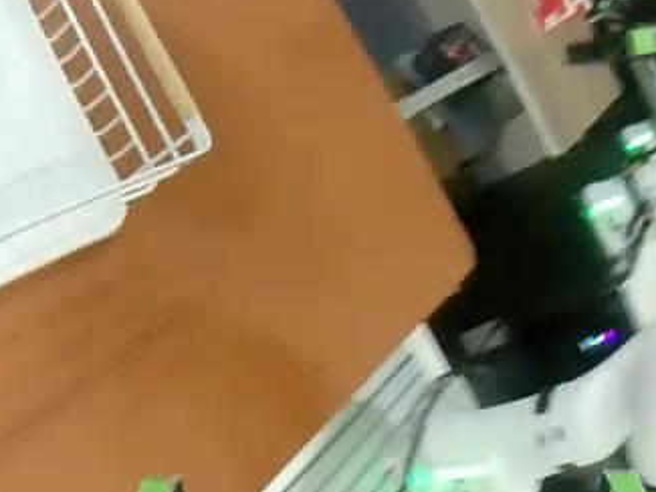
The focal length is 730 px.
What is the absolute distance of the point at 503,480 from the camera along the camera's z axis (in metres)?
0.911

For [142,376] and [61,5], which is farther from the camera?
[61,5]

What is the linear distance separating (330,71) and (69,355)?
0.580 meters

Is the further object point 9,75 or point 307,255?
point 307,255

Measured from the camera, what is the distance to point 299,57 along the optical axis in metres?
0.929

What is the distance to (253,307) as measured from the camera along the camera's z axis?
70.6 centimetres

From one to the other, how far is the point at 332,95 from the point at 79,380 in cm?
55.0

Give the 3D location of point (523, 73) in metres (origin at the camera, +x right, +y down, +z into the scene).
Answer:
(0.500, -0.452, 1.816)

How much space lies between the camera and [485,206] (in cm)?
211.7

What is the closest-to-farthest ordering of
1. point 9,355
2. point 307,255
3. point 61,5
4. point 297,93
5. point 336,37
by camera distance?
point 9,355 → point 61,5 → point 307,255 → point 297,93 → point 336,37

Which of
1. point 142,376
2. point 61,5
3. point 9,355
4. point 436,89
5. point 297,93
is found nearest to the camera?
point 9,355

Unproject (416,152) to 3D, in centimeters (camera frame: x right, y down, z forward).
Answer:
(13.0, -14.0, 107.4)

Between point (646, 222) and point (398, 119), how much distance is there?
1.376 metres

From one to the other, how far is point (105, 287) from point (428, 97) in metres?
1.518

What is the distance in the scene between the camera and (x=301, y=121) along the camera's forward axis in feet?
2.885

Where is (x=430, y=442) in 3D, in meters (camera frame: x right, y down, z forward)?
(0.139, 0.268, 0.967)

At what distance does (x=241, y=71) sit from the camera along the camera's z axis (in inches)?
32.70

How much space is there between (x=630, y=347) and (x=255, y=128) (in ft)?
1.748

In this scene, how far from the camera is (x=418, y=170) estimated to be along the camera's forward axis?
3.475ft

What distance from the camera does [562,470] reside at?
87.8 cm

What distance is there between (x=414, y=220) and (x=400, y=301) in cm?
14.3

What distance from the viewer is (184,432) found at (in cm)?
58.9

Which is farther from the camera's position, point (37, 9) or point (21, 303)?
point (37, 9)
